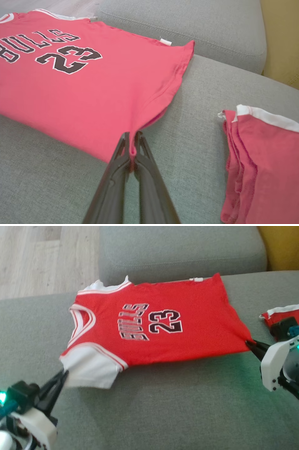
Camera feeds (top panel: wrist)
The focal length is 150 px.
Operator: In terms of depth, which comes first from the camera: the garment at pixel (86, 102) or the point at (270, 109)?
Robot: The garment at pixel (86, 102)
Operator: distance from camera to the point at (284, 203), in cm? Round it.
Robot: 15 cm
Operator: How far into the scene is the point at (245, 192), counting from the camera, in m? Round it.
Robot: 0.15 m
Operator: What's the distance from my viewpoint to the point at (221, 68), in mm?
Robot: 337 mm
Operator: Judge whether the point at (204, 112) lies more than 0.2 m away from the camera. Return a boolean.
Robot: True
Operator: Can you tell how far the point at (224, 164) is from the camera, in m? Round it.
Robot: 0.20 m
